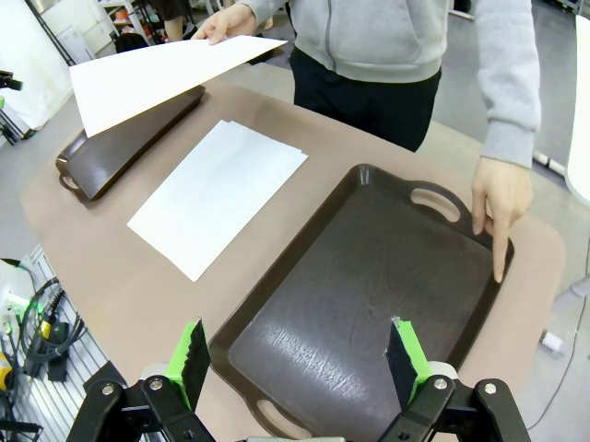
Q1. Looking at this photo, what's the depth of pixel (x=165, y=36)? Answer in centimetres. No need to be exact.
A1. 255 cm

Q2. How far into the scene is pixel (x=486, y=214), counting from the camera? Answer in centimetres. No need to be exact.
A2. 38 cm

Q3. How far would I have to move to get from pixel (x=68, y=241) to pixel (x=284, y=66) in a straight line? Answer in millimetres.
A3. 2096 mm

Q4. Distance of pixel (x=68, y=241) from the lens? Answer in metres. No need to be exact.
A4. 0.60 m

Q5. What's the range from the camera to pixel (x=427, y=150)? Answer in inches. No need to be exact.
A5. 65 in

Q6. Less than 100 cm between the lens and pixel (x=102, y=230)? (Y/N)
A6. Y

